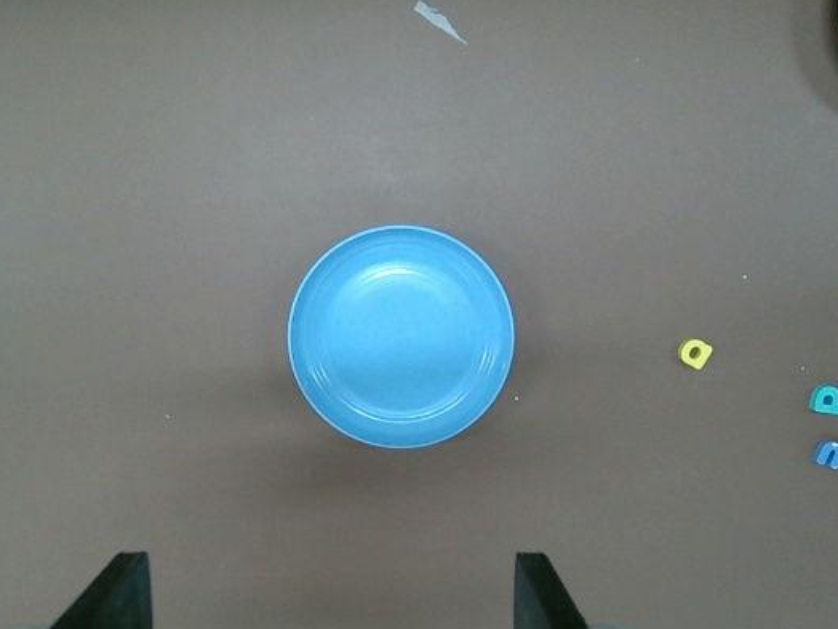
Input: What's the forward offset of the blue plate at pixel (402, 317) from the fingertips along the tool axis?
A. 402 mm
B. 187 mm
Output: A. 402 mm
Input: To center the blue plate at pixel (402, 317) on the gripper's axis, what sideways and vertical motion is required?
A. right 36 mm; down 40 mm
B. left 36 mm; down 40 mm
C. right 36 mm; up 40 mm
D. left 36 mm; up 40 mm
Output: C. right 36 mm; up 40 mm
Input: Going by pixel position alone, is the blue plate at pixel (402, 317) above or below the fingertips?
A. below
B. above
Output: B. above
